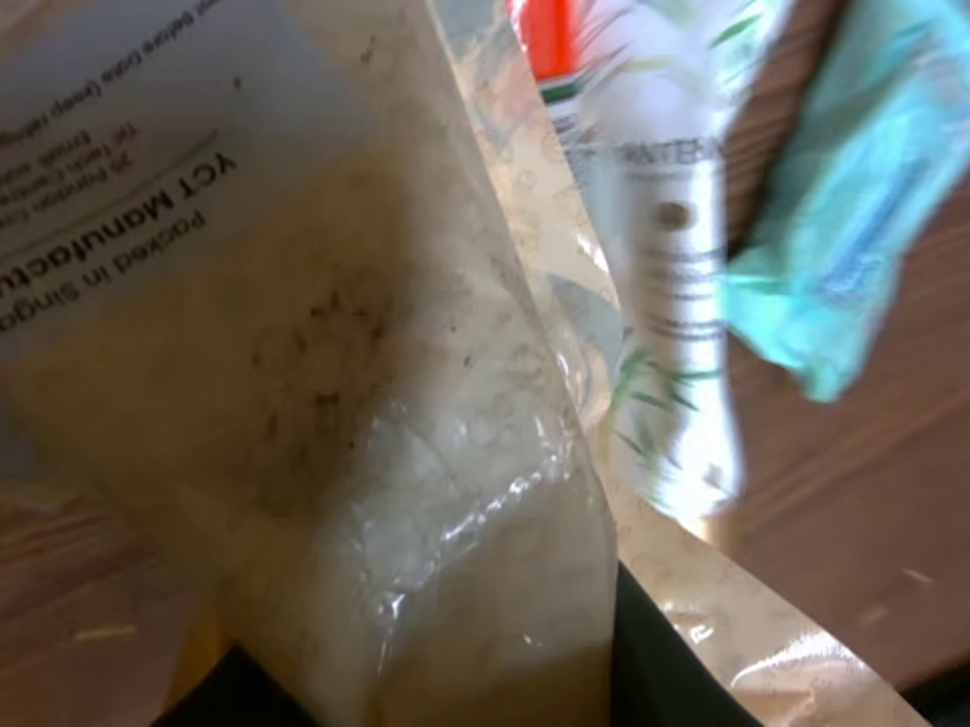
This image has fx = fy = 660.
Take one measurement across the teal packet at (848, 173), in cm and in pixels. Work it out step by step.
True span ≈ 5.1 cm
Edge pixels: (793, 142), (929, 219)
Apparent span = √((929 − 793)² + (219 − 142)²) = 156 px
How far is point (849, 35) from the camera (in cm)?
20.5
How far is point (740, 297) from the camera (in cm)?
21.9
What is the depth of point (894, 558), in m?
0.330
